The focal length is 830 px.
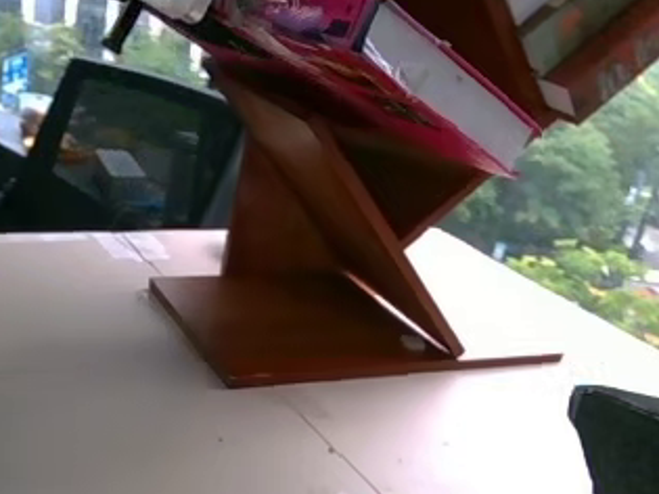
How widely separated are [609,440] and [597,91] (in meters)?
0.407

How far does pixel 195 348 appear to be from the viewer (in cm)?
52.6

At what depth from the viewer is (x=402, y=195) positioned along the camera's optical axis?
612mm

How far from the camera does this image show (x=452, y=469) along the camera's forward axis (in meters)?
0.457

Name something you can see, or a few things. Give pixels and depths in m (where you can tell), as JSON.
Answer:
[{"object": "office chair", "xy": [114, 118]}, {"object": "book", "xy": [365, 47], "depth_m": 0.345}]

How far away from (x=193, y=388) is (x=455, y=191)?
0.230m

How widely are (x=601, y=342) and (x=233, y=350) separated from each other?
0.332m

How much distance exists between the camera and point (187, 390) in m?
0.471

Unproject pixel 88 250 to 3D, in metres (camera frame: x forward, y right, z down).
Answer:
(0.647, -0.194, 0.002)

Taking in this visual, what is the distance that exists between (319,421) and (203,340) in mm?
97

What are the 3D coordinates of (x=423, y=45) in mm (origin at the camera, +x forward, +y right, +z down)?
(366, 38, -84)

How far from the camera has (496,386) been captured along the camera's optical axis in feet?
1.887

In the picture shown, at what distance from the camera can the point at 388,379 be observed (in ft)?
1.812

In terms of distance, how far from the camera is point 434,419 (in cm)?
51.1

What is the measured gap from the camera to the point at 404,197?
61.1cm
